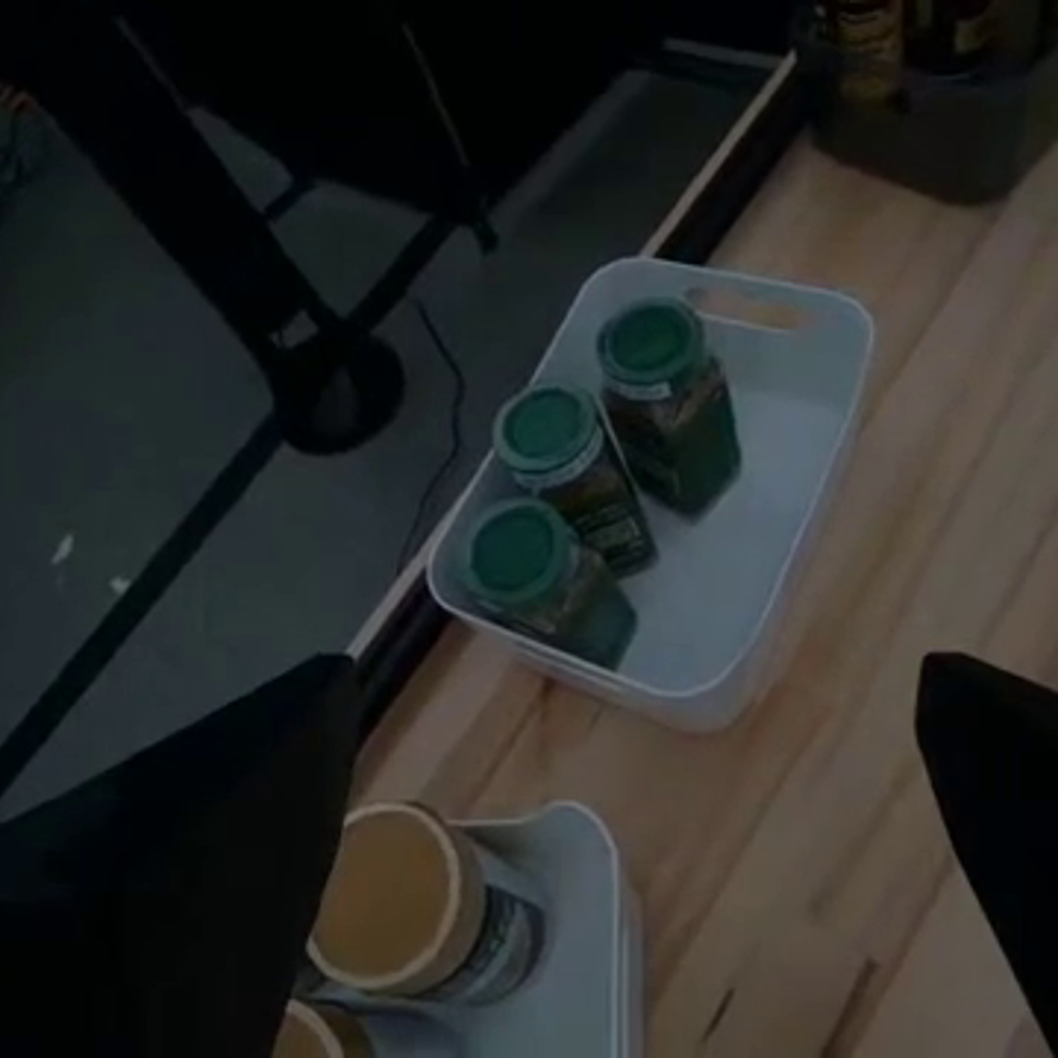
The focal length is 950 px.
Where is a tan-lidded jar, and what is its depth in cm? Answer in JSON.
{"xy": [427, 927], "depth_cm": 29.6}
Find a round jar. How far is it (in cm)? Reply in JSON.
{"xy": [662, 371], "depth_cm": 38.0}
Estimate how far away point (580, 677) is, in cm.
39.0
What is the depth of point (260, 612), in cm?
154.7
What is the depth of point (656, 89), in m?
1.87
